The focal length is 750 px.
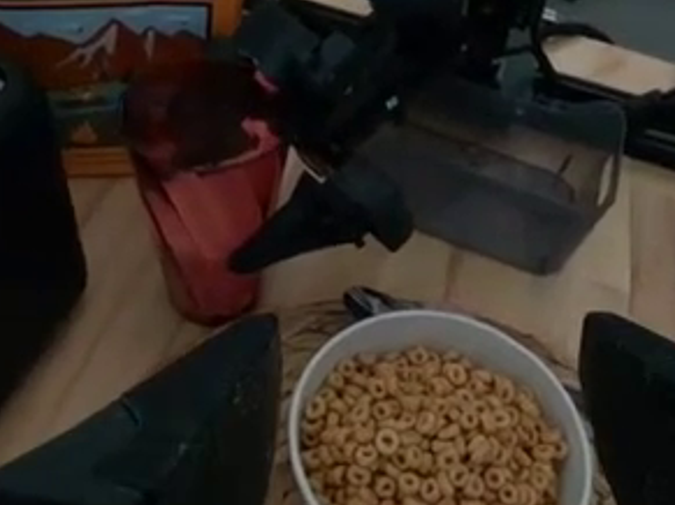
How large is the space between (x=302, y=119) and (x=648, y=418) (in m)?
0.36

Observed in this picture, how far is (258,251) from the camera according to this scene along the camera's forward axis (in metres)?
0.43

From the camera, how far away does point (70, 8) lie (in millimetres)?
453

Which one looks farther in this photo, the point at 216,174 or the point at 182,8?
the point at 182,8

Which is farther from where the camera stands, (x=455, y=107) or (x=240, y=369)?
(x=455, y=107)

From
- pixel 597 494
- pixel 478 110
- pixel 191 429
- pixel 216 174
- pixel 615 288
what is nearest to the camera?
pixel 191 429

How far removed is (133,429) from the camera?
7.1cm

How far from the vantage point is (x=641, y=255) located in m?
0.60

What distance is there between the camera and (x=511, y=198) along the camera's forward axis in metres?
0.52

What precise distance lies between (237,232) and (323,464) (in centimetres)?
13.6

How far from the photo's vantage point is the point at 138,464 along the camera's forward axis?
6.4cm

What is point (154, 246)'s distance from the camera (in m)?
0.53

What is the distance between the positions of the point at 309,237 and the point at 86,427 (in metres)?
0.36

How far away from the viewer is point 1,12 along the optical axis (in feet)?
1.47

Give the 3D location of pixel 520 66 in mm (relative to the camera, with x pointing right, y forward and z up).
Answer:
(173, 691, 176)

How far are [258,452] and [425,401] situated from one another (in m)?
0.30

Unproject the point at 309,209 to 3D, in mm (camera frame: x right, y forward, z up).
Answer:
(-15, 418, 24)

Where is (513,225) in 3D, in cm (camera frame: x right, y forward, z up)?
(12.7, 53.3, 1.9)

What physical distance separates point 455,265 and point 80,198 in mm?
278

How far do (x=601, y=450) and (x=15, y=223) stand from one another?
0.34 m

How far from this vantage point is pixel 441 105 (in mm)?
645

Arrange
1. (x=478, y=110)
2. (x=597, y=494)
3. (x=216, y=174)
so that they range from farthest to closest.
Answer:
(x=478, y=110), (x=597, y=494), (x=216, y=174)
